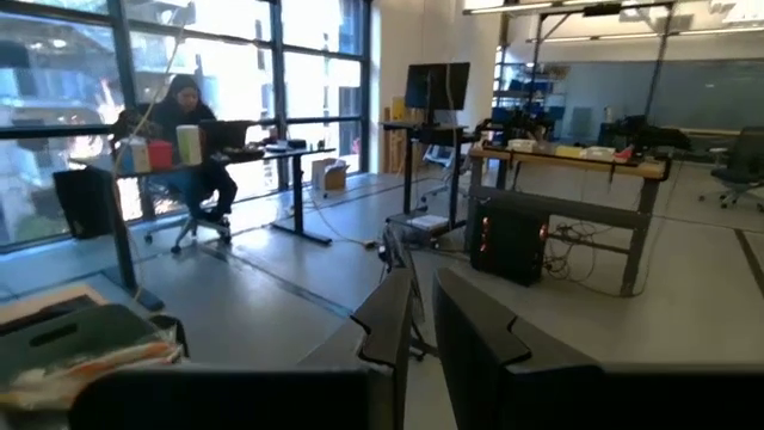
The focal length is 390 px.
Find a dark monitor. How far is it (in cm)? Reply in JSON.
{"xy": [436, 83], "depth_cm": 301.3}
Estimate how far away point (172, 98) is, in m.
2.469
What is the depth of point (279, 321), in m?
2.111
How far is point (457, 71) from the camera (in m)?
2.976
